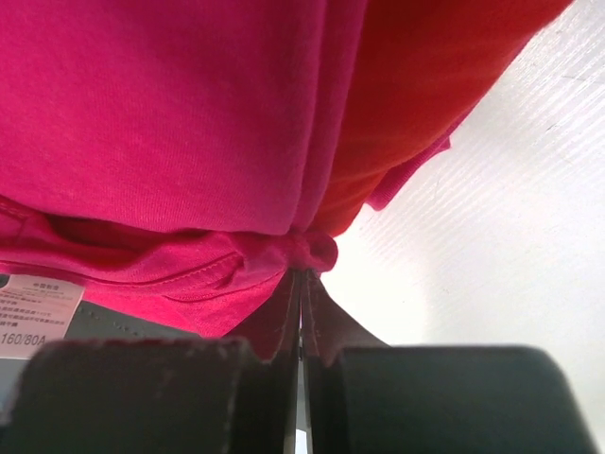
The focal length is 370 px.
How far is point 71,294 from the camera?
5.34 inches

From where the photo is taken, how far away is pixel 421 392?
32 millimetres

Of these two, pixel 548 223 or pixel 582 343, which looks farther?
pixel 582 343

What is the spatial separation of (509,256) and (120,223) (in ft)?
0.593

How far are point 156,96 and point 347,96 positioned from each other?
4.2 centimetres

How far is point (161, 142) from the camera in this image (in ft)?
0.296

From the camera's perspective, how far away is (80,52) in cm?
7.5

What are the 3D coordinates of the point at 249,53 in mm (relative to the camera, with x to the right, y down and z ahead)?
(-10, -35, 72)

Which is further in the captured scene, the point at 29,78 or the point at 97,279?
the point at 97,279

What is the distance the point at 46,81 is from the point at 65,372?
0.074 m

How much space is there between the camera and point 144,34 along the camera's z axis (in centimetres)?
7.1

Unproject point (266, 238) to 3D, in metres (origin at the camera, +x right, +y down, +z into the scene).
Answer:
(-0.012, 0.002, 0.134)

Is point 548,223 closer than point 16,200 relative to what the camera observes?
No

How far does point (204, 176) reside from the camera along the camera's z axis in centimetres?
9.8

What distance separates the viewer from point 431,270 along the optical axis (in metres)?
0.205

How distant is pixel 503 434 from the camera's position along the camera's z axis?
30mm

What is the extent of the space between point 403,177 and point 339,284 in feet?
0.334

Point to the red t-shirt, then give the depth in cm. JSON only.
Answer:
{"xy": [425, 85], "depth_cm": 9.1}
